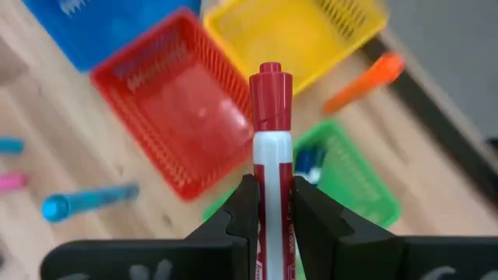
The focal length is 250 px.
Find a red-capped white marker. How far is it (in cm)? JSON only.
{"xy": [269, 162], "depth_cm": 9.5}
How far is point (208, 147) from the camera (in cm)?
28.2
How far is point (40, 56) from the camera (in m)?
0.287
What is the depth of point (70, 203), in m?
0.164
